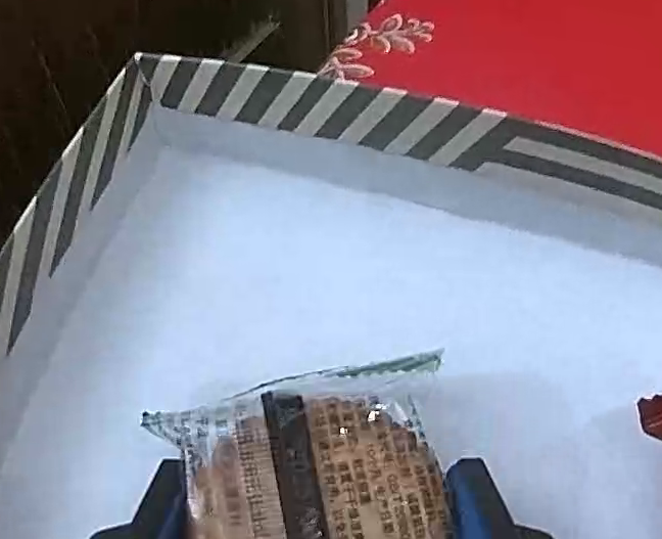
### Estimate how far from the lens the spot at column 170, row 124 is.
6.7 in.

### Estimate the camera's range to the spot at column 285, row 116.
6.3 in.

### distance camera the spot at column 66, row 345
5.7 in.

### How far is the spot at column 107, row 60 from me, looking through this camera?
15.7 in.

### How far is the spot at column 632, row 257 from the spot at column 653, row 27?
5.3 in.

